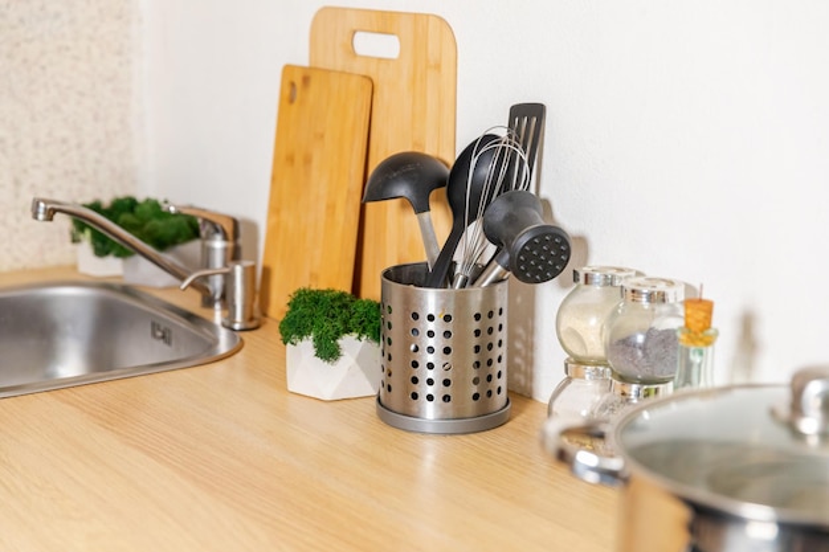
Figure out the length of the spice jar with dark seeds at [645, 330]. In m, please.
0.09
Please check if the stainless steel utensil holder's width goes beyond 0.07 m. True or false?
True.
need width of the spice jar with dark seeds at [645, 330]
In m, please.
0.06
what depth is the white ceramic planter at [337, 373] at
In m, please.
1.69
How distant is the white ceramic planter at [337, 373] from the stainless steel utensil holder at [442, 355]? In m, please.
0.15
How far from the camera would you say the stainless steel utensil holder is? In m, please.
1.58
